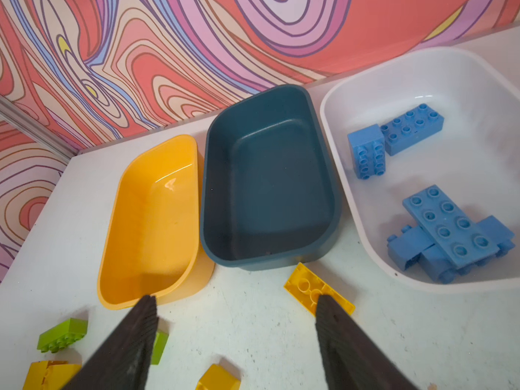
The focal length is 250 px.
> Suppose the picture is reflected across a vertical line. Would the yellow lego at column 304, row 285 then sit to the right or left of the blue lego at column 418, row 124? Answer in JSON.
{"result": "right"}
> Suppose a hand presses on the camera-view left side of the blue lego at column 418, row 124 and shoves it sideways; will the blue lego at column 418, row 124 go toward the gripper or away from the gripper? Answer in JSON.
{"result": "away from the gripper"}
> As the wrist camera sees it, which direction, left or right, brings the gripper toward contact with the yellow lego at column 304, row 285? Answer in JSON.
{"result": "right"}
